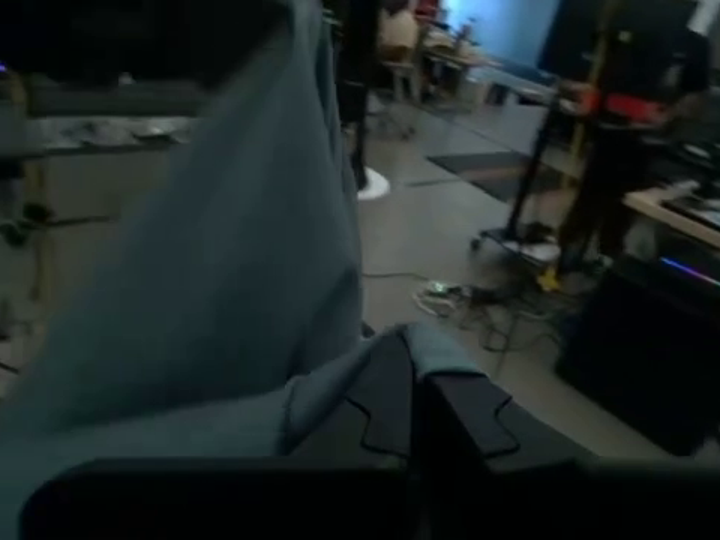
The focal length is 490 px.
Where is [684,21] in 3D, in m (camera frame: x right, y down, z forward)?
(1.532, -1.170, 2.278)

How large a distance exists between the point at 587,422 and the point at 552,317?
70.6 centimetres

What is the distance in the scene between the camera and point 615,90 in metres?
2.490

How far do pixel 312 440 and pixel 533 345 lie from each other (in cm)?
247.6

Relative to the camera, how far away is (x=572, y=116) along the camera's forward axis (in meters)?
2.554

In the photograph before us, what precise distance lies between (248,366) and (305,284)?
0.091 ft

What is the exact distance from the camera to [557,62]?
264.8 centimetres

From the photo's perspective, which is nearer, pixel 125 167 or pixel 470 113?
pixel 125 167

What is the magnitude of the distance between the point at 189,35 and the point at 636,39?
2.829m

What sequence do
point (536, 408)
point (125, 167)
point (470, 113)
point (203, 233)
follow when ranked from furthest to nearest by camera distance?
point (470, 113), point (125, 167), point (536, 408), point (203, 233)

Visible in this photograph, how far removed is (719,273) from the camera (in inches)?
81.43

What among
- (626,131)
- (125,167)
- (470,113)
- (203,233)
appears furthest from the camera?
(470,113)

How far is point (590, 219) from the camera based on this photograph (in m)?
2.604

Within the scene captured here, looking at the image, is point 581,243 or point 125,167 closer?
point 581,243

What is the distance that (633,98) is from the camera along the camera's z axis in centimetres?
246.9

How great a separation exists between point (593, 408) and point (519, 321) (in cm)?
58.1

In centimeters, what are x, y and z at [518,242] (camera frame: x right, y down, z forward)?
(98.0, -17.0, 302.5)

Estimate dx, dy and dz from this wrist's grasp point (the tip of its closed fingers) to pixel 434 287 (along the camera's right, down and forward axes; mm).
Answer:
(395, 76, 2570)

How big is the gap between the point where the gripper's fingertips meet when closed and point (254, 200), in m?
0.060

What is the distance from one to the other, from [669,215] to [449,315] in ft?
3.470

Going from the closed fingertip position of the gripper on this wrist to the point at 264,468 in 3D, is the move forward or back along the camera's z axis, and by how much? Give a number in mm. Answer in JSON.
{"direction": "back", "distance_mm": 74}

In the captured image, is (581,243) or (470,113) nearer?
(581,243)

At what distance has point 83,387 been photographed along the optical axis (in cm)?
12.3

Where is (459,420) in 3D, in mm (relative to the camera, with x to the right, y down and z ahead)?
(14, 21, 68)

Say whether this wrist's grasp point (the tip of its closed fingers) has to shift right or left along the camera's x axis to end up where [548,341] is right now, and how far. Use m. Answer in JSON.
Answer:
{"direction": "right", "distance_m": 0.918}

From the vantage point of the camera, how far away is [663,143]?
231.5cm

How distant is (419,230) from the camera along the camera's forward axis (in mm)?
3254
